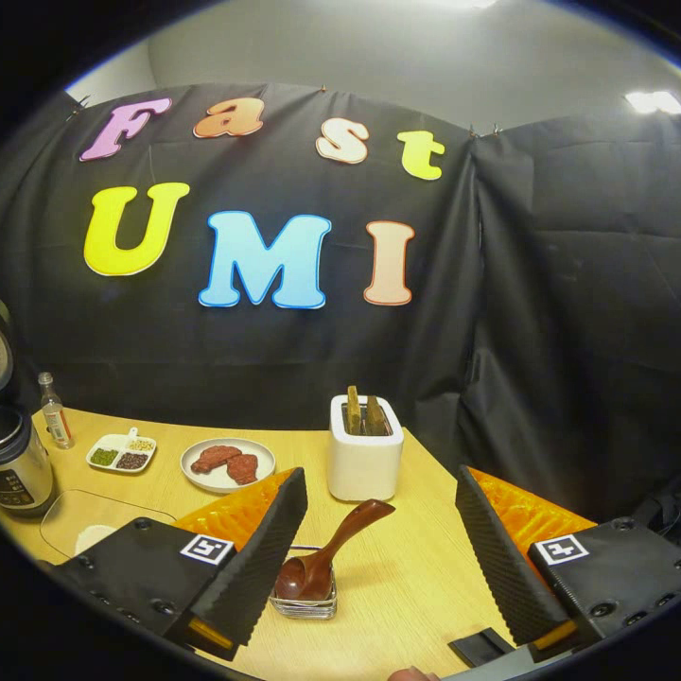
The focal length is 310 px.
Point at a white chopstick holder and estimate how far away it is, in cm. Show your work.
Pixel: (364, 463)
Edges: (330, 443), (402, 446)
Size in pixels = sqrt((402 - 330)**2 + (446 - 443)**2) = 72 px
Physical size ~ 11.9 cm
Distance from the camera = focal length * physical size / size in pixels = 310 * 11.9 / 72 = 51.2 cm
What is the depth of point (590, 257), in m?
0.703
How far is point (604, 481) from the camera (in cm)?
59.8
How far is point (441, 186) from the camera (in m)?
1.053
